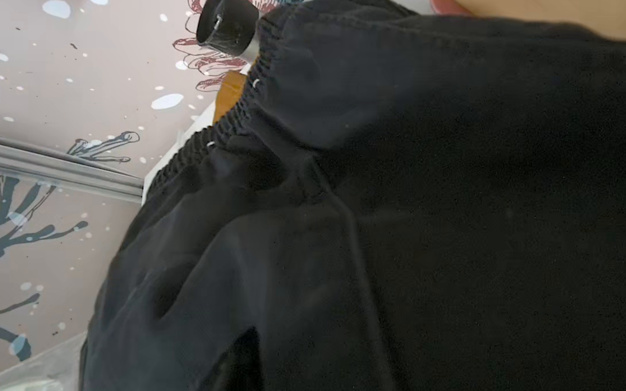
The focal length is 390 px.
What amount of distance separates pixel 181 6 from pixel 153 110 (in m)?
0.229

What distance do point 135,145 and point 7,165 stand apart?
222 mm

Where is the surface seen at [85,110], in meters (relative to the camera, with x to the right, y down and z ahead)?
(-0.406, -0.144, 0.691)

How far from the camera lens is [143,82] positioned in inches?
25.42

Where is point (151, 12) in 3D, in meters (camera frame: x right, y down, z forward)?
(-0.231, -0.246, 0.536)

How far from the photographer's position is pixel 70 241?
78.0cm

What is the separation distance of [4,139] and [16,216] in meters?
0.137

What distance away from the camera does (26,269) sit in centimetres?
72.0

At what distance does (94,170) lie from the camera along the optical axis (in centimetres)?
82.7

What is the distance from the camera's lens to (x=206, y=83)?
655 mm

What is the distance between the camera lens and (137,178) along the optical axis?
0.881 meters

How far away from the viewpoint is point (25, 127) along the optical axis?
713 mm

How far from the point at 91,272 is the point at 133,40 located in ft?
1.463

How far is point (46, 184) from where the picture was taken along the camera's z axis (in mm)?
783

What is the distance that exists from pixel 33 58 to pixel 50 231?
0.322 m

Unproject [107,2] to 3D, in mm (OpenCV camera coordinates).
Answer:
(-284, -251, 517)

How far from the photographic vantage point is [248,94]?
7.61 inches
